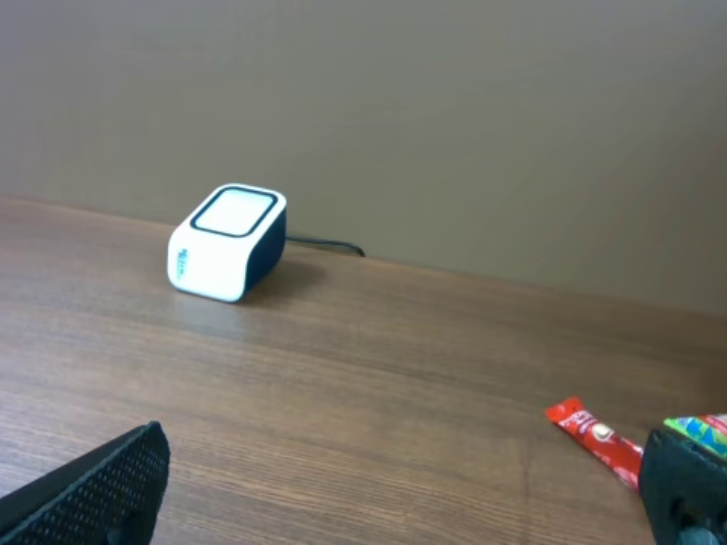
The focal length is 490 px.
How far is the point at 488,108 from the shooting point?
0.53 meters

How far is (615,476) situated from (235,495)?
10.24 inches

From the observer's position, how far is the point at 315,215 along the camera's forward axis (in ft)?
2.10

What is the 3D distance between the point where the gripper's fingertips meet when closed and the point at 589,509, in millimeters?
285

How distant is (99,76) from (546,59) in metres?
0.53

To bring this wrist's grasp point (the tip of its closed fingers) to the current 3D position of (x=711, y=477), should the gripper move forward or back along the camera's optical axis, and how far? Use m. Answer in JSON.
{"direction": "back", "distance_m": 0.025}

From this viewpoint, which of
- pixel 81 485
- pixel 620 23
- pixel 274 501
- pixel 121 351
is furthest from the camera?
pixel 620 23

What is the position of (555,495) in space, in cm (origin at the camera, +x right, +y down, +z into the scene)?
(12.9, 15.0, 31.9)

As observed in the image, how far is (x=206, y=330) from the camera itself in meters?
0.47

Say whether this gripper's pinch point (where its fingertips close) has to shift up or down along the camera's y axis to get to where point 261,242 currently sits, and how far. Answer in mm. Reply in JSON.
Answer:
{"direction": "up", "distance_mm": 65}

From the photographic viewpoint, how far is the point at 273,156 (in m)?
0.62

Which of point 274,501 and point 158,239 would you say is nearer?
point 274,501

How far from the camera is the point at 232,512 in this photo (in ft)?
0.97

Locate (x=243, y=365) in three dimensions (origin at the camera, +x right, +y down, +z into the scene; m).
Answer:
(-0.100, 0.078, 0.422)

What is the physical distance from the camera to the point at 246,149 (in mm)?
624

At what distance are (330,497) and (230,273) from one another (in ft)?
0.83

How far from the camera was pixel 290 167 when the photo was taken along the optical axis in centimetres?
62.1

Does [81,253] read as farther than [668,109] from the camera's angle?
Yes

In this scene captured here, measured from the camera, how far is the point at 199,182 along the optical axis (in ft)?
2.16

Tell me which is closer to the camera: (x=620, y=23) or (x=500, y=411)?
(x=500, y=411)

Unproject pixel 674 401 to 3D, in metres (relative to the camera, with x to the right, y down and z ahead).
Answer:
(0.280, 0.117, 0.417)

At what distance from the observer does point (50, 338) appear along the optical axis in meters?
0.44

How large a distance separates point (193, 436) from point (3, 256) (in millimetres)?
378

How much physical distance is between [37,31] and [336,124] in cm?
38.4

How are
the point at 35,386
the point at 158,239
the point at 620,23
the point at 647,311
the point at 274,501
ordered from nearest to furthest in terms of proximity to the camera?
the point at 274,501 → the point at 35,386 → the point at 620,23 → the point at 647,311 → the point at 158,239

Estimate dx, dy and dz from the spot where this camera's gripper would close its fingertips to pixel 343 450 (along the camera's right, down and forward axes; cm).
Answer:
(-2.1, 8.9, 25.0)

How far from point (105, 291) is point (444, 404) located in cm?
35.9
